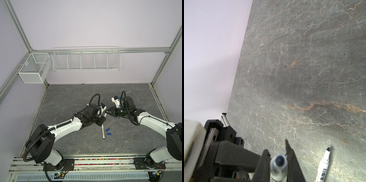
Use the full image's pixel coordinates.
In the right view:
Q: which one closer to camera, the uncapped pen at (322, 167) or pixel (324, 5)?
A: The uncapped pen at (322, 167) is nearer.
Q: Guess how far pixel (271, 139) is from the lens. In cm, please.
A: About 34 centimetres.
Q: Need to know the nearer one: pixel (324, 140) or pixel (219, 150).
A: Pixel (219, 150) is nearer the lens.
Q: So is pixel (335, 18) further from the camera than 10 centimetres, would you say?
A: yes
